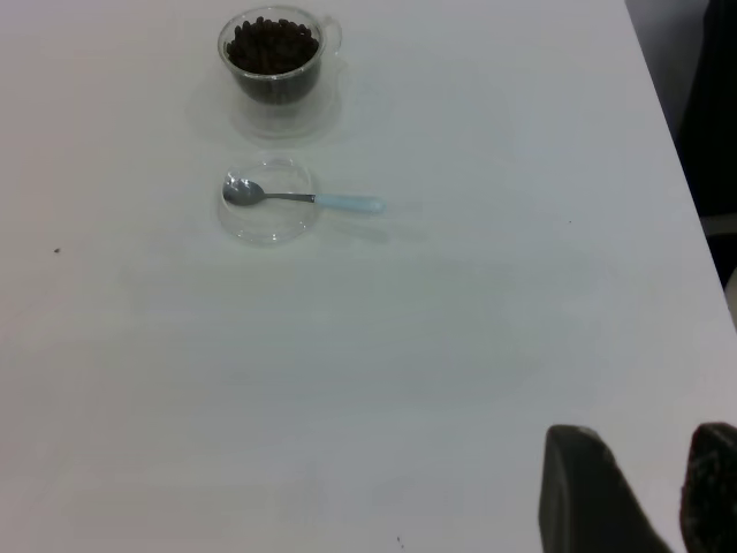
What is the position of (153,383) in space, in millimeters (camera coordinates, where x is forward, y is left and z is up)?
(503, 149, -72)

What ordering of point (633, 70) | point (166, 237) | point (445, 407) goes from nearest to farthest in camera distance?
point (445, 407) < point (166, 237) < point (633, 70)

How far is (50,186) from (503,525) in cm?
45.2

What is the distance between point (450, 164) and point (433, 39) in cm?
15.4

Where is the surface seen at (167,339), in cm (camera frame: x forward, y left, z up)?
(52.1, 14.5, -4.2)

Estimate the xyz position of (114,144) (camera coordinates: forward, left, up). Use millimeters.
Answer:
(621, 218, 122)

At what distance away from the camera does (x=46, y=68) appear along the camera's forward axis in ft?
2.212

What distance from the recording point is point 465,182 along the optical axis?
0.587 metres

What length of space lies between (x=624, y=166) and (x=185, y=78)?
402 millimetres

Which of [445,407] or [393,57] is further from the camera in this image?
[393,57]

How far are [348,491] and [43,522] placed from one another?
19.7 centimetres

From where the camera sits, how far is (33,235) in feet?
1.880

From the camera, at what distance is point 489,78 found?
648mm

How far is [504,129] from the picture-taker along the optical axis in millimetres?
616

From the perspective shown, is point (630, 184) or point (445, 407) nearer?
point (445, 407)

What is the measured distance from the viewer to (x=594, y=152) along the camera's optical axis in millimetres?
598

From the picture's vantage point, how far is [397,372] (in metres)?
0.501

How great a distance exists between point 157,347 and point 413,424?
196 mm

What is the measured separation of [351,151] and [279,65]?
3.66 inches

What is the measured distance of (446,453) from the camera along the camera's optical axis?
0.470 metres

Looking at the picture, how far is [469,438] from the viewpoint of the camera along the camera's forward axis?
0.475 m

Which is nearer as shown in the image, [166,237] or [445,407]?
[445,407]

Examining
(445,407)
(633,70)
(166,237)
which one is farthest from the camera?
(633,70)
